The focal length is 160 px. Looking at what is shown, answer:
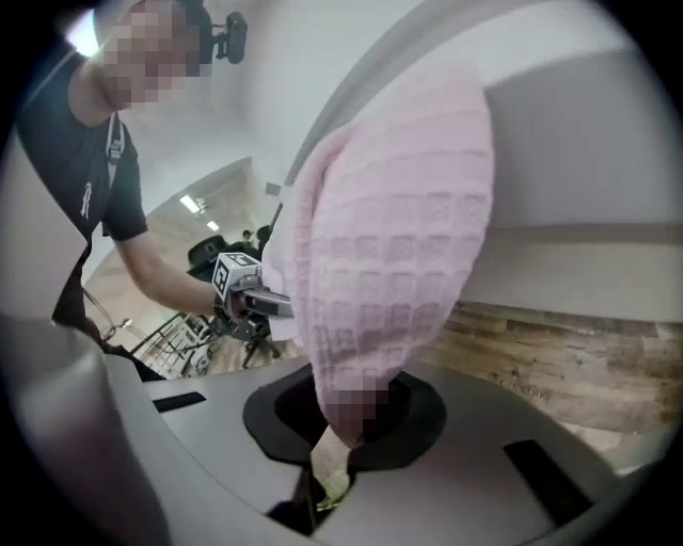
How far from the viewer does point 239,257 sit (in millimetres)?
269

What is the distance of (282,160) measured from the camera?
60.76 inches

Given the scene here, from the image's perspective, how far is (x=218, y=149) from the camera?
59.87 inches

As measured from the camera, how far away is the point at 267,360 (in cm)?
123.0

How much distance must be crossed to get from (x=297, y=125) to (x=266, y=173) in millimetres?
1038

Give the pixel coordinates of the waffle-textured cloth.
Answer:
[394, 244]

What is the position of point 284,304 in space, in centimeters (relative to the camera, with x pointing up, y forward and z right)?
(-4.7, 21.4, -8.5)

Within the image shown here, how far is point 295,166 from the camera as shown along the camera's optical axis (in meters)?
1.53

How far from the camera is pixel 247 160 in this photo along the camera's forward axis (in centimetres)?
177.9

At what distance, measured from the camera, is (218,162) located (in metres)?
1.56

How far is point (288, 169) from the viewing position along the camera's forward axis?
1.56 meters

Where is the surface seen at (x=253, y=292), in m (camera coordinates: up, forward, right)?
(-0.033, 0.225, -0.140)
